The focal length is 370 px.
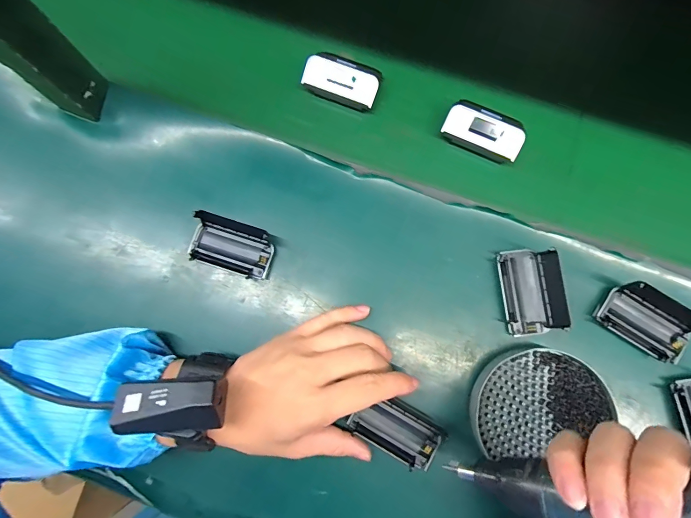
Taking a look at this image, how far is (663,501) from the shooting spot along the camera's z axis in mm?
171

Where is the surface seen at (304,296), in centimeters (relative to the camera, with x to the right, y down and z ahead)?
(-3.9, 3.5, 34.6)

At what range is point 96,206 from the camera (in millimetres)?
502

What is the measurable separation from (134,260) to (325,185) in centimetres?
20.1

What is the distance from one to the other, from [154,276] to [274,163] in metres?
0.157

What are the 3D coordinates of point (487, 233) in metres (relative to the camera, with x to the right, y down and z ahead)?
(0.132, -0.024, 0.345)

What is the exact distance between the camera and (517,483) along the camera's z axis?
0.222 metres

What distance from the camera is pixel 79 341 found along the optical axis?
12.09 inches

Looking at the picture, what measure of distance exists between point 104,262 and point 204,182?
0.412 ft

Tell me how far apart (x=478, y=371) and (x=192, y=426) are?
0.238 metres

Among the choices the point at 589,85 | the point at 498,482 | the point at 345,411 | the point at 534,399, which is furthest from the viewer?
the point at 589,85

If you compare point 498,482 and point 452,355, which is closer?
point 498,482

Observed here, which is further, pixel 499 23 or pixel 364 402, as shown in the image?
pixel 499 23

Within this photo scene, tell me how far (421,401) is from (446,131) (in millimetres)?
254

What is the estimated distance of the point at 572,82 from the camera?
0.753 metres

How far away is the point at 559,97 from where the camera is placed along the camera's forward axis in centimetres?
78.2

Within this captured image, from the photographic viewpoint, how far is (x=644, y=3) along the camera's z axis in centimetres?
65.3

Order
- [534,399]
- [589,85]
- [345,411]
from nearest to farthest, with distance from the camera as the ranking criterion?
[345,411] < [534,399] < [589,85]

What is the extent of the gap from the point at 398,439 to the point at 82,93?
422 mm

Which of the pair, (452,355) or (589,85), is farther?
(589,85)

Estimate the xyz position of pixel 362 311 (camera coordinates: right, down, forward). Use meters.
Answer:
(0.015, 0.047, 0.330)

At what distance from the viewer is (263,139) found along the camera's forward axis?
0.358 meters

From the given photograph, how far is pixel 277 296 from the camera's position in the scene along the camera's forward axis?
0.347 meters
